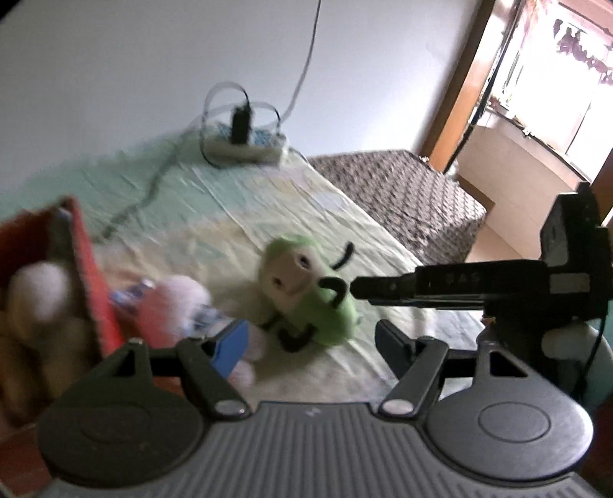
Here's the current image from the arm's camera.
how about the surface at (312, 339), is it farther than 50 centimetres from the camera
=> no
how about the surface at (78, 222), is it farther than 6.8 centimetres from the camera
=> yes
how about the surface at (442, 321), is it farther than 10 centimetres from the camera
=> yes
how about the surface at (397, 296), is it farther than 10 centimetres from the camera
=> yes
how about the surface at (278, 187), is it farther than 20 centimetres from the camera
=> yes
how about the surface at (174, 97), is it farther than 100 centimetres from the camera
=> no
